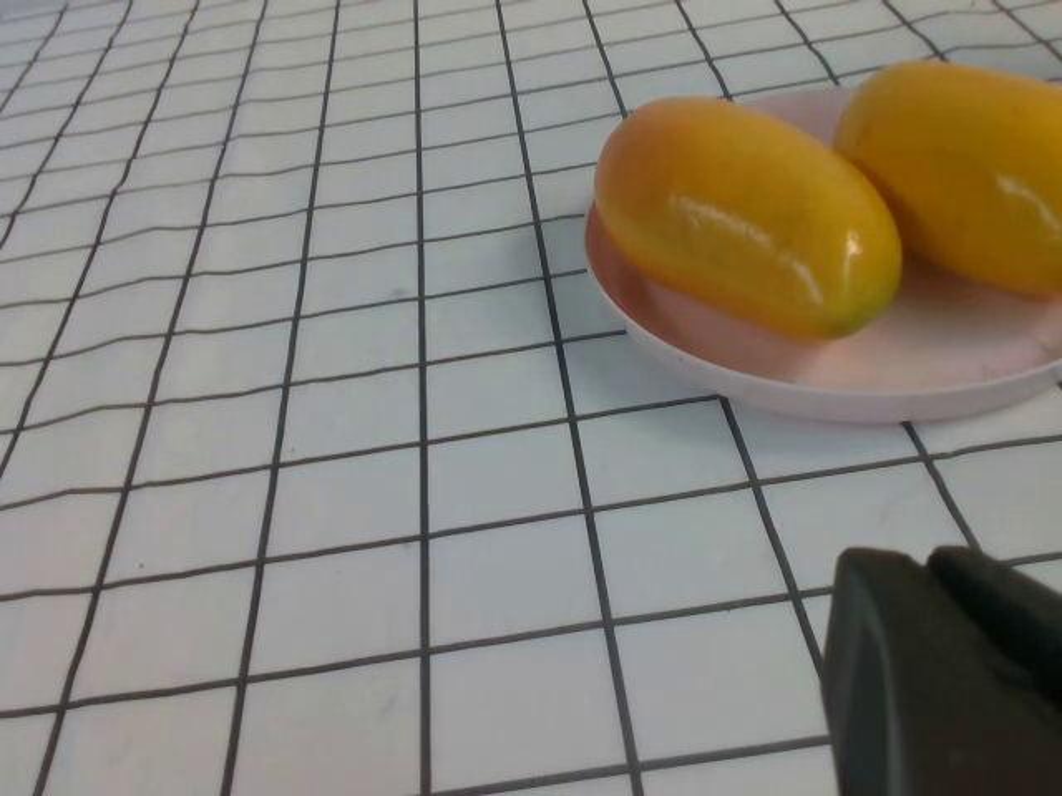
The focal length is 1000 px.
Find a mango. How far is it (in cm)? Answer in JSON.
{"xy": [720, 199], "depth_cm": 29.8}
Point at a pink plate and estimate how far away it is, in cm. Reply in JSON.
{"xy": [959, 347], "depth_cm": 30.7}
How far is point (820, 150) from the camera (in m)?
0.307
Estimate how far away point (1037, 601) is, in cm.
9.4
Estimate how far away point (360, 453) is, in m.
0.317
